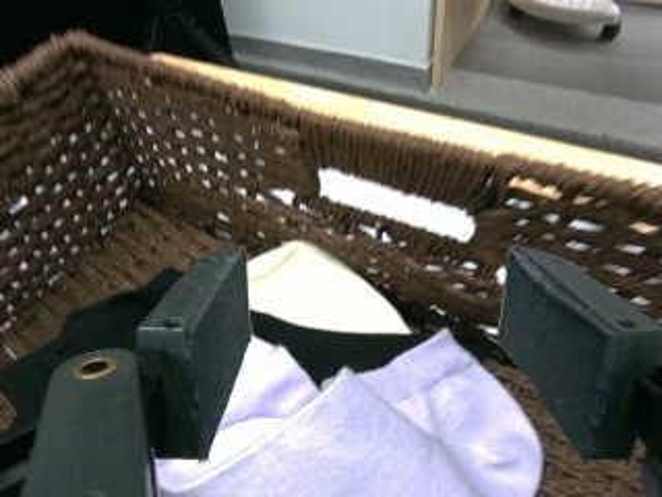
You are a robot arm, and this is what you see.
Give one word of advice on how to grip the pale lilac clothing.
Gently

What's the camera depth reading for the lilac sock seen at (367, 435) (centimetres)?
About 15.7 centimeters.

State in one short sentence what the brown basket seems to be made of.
The basket seems to be made of woven, cord-like strands.

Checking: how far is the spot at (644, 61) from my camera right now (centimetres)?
Somewhere near 140.5 centimeters.

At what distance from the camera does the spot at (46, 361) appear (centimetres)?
The camera is 21.3 centimeters from the spot at (46, 361).

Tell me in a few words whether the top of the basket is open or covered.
Open at the top

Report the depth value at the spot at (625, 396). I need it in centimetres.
Estimated at 6.8 centimeters.

